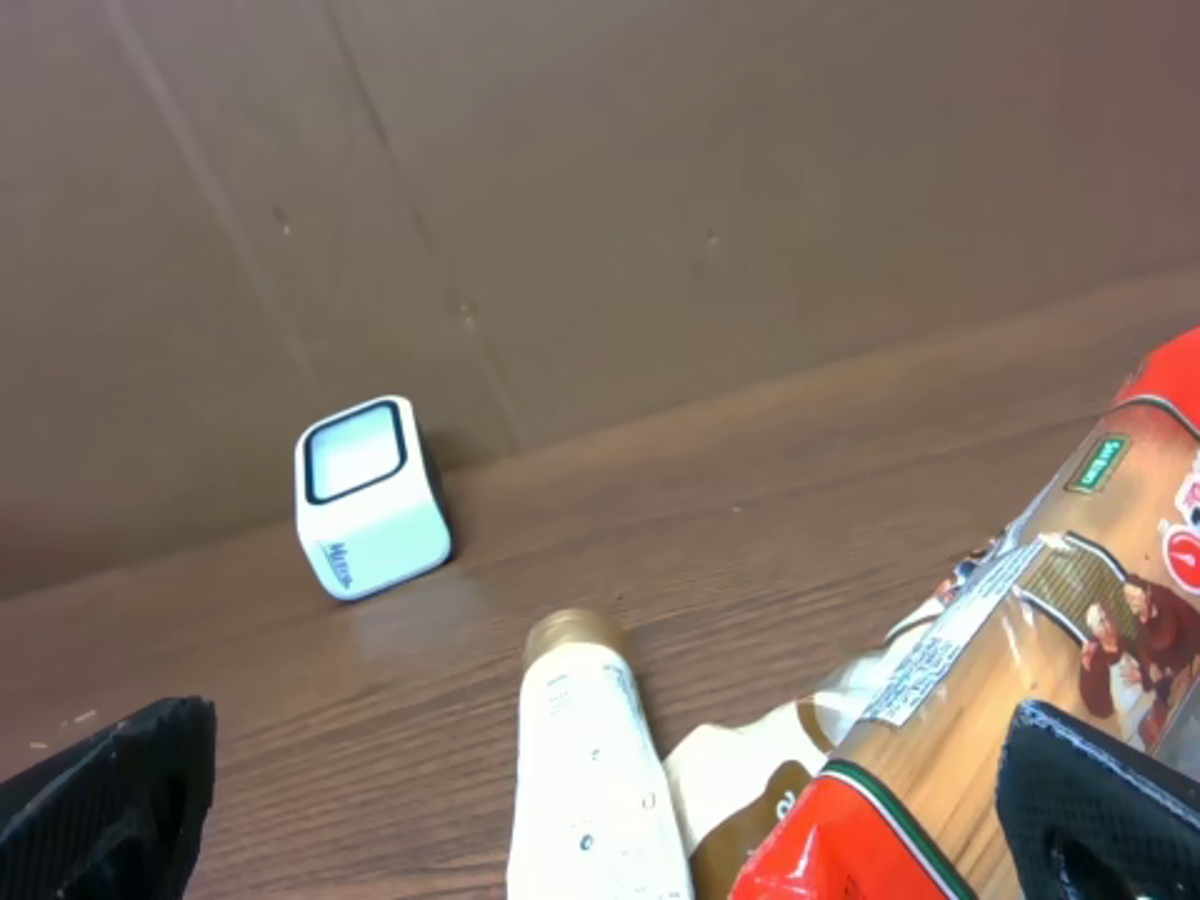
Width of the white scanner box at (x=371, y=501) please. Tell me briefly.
About 9.4 centimetres across.
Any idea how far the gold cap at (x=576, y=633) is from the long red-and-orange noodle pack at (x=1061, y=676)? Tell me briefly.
Straight line: 19.0 centimetres.
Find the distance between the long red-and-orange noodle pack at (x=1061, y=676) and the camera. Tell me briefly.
21.4 centimetres.
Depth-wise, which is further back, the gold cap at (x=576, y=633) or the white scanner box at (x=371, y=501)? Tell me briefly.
My answer is the white scanner box.
